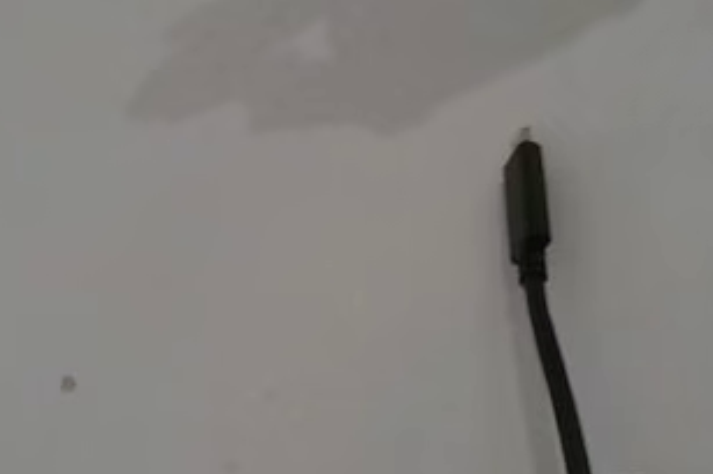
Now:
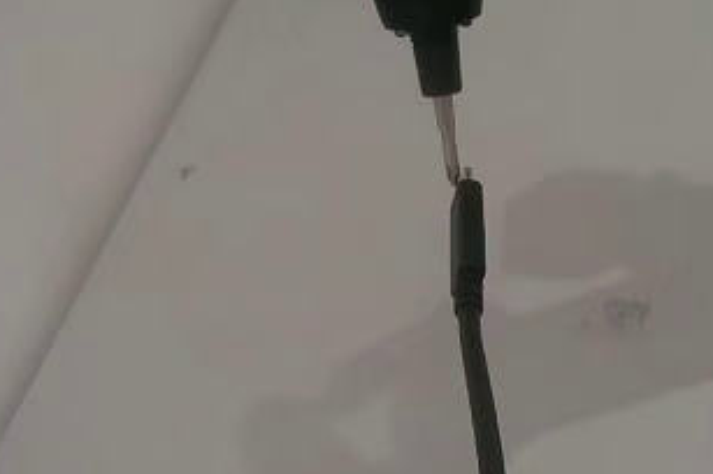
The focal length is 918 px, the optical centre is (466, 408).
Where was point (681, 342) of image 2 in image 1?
out of view
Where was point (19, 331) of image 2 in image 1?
out of view
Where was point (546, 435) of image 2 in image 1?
[464, 103]
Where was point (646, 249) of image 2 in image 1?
out of view
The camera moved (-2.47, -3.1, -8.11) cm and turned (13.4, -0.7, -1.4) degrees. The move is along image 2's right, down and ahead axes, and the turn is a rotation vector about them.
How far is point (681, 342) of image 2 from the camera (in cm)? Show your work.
Same point in image 1: out of view, so can't triangulate
Depth ≈ 33.6 cm
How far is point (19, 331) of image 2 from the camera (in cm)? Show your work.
Same point in image 1: out of view, so can't triangulate
Depth ≈ 44.5 cm
